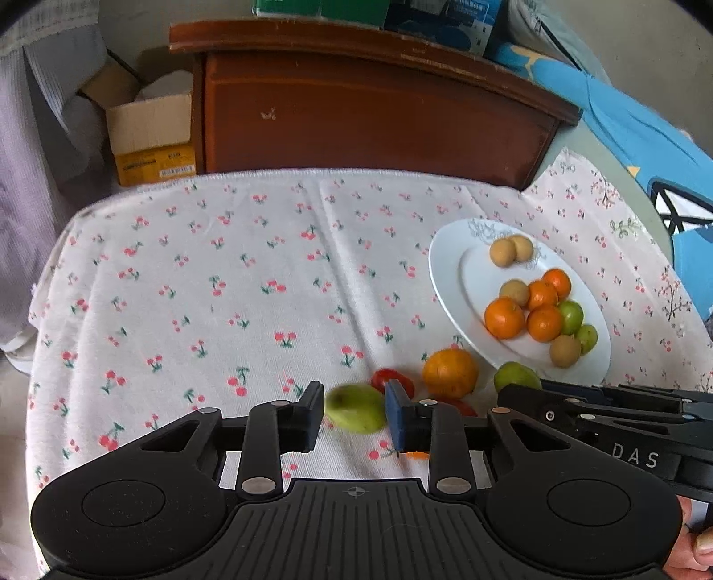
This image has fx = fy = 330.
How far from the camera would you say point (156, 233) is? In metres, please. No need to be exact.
~0.24 m

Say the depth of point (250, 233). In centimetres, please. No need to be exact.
~27 cm

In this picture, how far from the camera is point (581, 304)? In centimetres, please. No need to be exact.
~29 cm

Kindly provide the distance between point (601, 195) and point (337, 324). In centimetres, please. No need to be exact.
~38 cm

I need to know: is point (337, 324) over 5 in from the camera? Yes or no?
yes

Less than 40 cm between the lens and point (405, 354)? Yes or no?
yes

